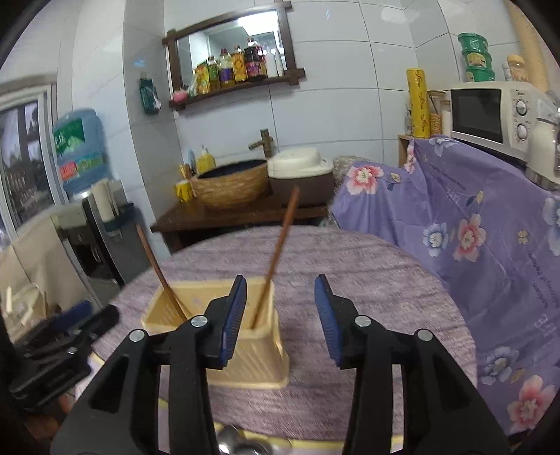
Between pixel (357, 337) and pixel (153, 229), the more distant from the lens is pixel (153, 229).
Between pixel (234, 198) and pixel (335, 377), the more distant from the lens is pixel (234, 198).
Between pixel (291, 348) and pixel (354, 60), the more distant from the lens is pixel (354, 60).
